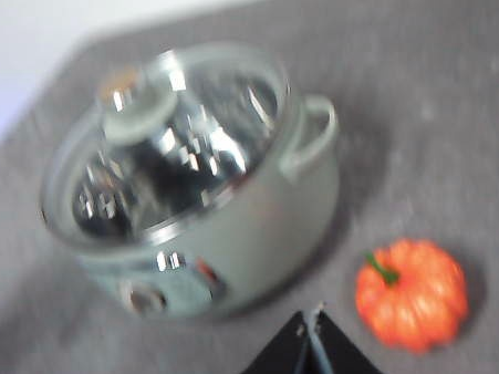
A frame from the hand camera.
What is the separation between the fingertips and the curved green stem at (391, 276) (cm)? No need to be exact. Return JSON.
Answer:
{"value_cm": 23}
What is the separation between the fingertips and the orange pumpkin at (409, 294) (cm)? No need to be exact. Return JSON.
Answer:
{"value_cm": 23}
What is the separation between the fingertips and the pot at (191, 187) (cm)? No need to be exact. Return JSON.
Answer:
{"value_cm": 45}
